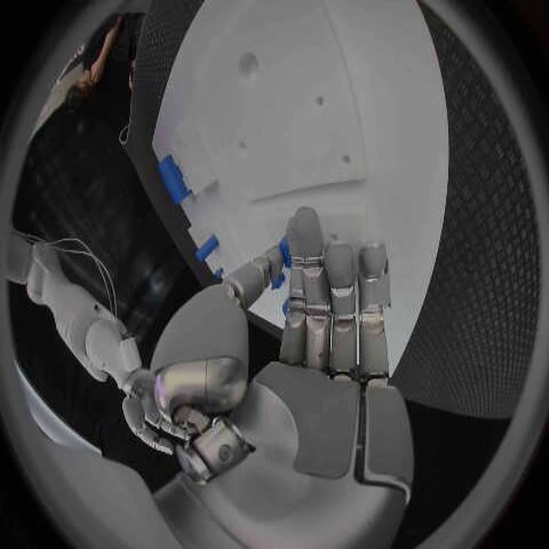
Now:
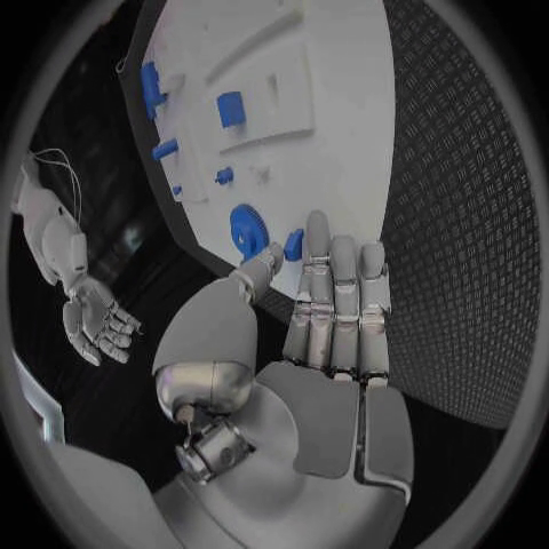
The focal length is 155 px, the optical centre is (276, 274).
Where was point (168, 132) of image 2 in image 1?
[200, 220]
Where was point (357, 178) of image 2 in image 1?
[398, 304]
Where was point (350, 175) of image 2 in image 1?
[393, 301]
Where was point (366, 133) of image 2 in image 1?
[409, 280]
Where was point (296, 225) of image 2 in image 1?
hidden
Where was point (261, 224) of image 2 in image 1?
hidden
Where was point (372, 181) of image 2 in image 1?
[408, 306]
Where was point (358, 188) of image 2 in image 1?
[398, 308]
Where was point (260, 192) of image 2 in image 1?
hidden
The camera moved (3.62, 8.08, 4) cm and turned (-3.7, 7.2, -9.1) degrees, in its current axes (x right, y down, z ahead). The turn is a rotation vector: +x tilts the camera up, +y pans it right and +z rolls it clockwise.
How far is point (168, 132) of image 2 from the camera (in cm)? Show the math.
Match in image 1: (200, 220)
Lens distortion: too large to triangulate
Depth ≈ 18.3 cm
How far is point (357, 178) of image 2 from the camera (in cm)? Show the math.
Match in image 1: (398, 304)
Lens distortion: too large to triangulate
Depth ≈ 8.8 cm
